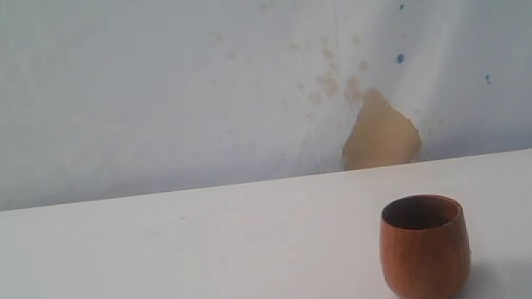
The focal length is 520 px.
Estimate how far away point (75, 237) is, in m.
0.692
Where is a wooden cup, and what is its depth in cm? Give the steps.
Location: (425, 249)
Endpoints: (380, 250), (469, 250)
Apparent size = 469 - 380 = 89 px
Actual size ≈ 7.1 cm
Distance = focal length × actual size / apparent size = 520 × 7.1 / 89 = 41.5 cm
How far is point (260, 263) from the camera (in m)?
0.551
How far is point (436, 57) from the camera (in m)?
0.705
